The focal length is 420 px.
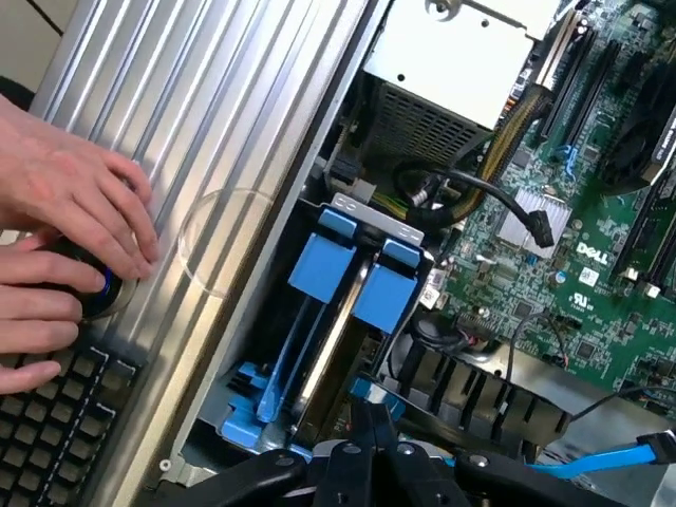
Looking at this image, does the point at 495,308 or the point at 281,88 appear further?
the point at 281,88

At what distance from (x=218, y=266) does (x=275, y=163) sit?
0.325 ft

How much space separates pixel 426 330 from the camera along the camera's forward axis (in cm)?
33.6

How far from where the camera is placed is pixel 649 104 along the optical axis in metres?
0.282

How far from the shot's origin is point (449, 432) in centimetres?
18.3

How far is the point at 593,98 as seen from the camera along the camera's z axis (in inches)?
12.34

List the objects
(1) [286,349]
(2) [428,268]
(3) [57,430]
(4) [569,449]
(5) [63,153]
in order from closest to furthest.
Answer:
1. (2) [428,268]
2. (1) [286,349]
3. (5) [63,153]
4. (3) [57,430]
5. (4) [569,449]

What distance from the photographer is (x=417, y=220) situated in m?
0.254

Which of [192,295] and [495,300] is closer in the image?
[495,300]

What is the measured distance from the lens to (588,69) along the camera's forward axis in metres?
0.320

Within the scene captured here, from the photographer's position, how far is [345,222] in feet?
0.595

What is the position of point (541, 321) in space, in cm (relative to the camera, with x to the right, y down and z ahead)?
(16.0, 4.9, 32.3)

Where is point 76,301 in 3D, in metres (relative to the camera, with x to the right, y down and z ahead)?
(-0.190, 0.031, 0.300)

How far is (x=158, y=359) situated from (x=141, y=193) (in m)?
0.138

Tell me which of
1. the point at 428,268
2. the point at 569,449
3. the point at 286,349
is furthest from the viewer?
the point at 569,449

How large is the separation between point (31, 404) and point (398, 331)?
0.295 metres

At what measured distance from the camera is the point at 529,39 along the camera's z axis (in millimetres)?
177

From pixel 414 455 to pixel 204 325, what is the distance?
11.12 inches

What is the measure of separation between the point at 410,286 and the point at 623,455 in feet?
0.482

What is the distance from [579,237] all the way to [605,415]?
15.0 centimetres

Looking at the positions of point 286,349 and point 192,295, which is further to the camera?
point 192,295

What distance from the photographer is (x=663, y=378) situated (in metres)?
0.316

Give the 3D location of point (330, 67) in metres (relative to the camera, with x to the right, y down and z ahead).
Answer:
(-0.006, -0.161, 0.348)
